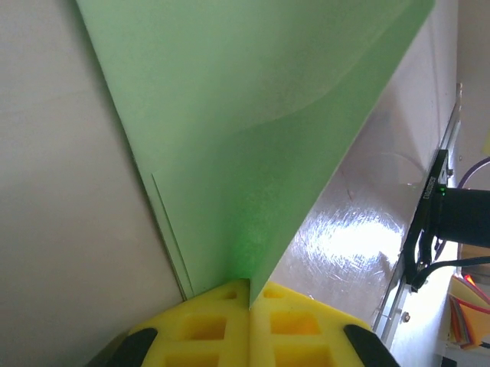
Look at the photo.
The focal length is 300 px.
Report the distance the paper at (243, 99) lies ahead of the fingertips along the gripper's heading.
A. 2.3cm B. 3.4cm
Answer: A
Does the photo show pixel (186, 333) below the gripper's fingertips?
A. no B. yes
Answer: B
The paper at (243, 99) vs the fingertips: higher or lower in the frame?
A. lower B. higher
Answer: B
